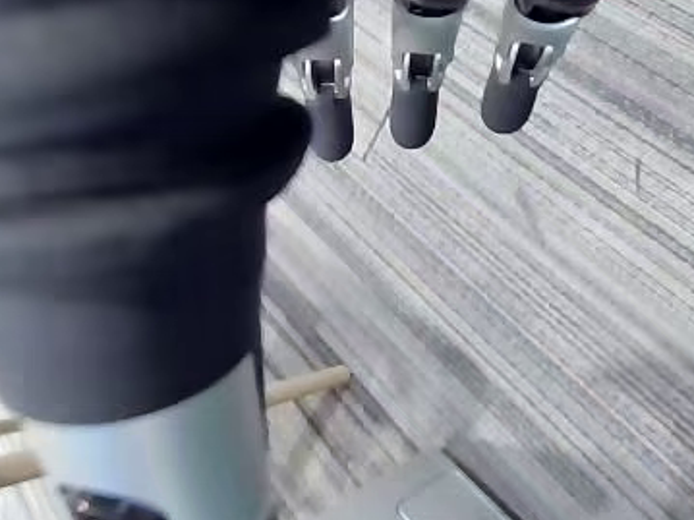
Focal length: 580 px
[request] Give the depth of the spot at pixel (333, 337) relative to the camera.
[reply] Around 74.4 cm.
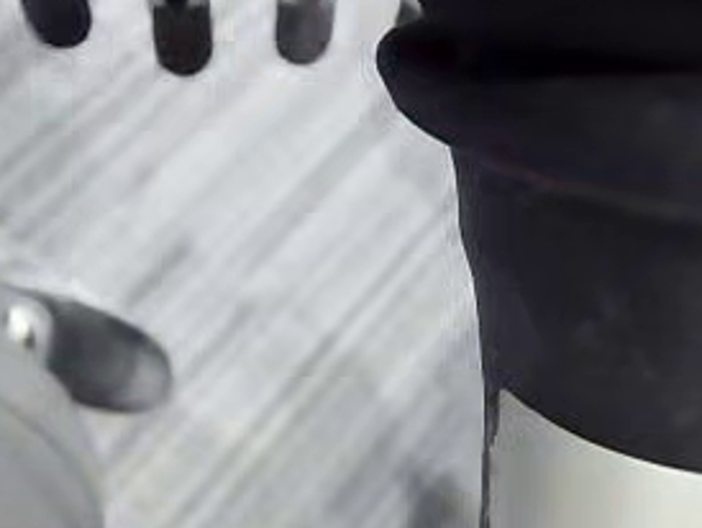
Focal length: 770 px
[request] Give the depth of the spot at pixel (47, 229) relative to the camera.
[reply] Around 56.1 cm.
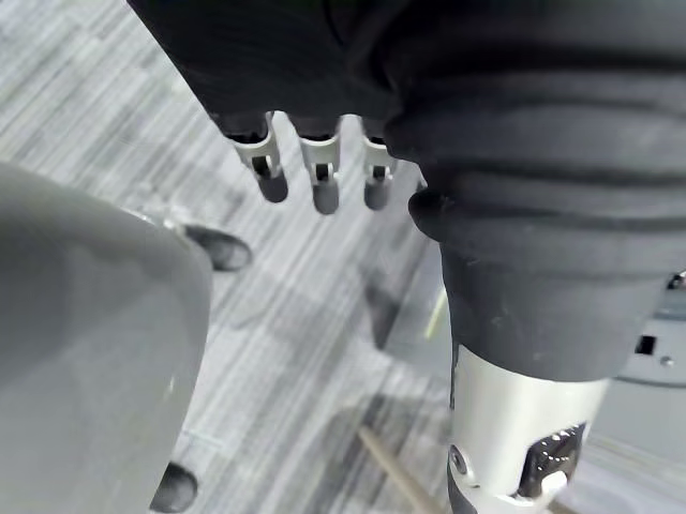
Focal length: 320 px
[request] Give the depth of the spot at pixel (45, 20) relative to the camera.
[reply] Around 48.5 cm.
